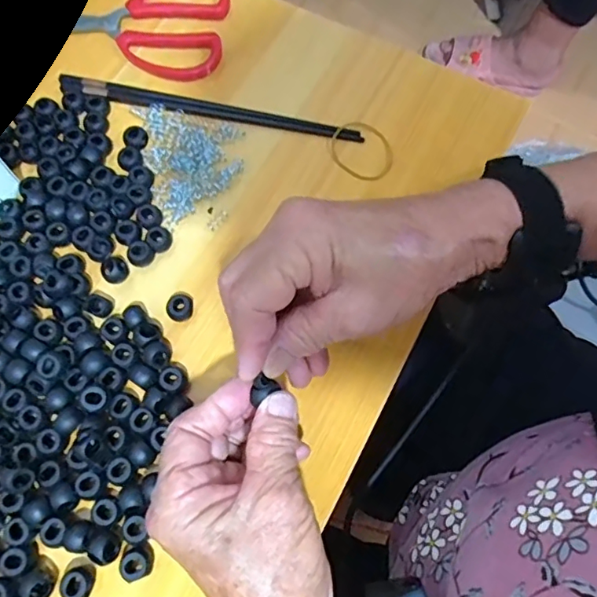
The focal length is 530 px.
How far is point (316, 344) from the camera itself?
26.6 centimetres

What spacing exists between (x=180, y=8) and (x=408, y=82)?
7.85 inches

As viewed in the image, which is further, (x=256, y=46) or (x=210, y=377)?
(x=256, y=46)

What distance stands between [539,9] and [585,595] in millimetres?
1000

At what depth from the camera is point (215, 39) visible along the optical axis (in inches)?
16.64

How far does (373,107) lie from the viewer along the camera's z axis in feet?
1.348

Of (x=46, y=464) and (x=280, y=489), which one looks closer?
(x=280, y=489)

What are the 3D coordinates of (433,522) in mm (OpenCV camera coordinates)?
(86, 144, 339)

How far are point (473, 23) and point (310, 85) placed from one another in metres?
0.873

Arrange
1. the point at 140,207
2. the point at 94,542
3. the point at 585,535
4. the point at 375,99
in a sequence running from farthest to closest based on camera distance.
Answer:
the point at 375,99 > the point at 140,207 > the point at 94,542 > the point at 585,535

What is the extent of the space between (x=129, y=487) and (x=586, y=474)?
0.241 metres

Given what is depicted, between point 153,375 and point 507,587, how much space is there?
0.719 feet

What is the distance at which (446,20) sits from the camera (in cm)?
112.6

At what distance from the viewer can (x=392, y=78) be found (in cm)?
42.3

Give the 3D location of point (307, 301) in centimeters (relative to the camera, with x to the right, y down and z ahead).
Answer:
(0.5, 0.1, 26.5)

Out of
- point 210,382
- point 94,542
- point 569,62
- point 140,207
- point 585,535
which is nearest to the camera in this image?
point 585,535

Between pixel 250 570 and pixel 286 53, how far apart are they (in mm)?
378

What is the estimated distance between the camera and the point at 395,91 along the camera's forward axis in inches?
16.51

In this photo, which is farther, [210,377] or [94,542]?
[210,377]

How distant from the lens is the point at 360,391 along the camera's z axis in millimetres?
332

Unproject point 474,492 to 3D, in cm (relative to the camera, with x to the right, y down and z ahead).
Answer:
(10.9, 12.1, 32.8)

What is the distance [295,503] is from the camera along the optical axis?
0.795 feet

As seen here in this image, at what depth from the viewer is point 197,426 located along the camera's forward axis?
0.271 meters
